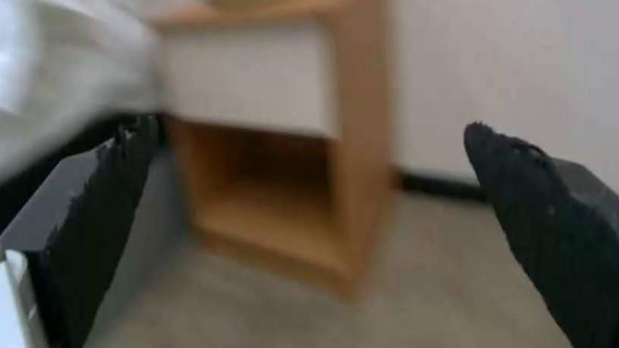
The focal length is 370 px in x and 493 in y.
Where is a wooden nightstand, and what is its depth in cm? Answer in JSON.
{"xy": [278, 85], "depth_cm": 60.5}
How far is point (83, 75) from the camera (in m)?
0.607
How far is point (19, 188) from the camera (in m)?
0.632
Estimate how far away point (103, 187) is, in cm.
8.3
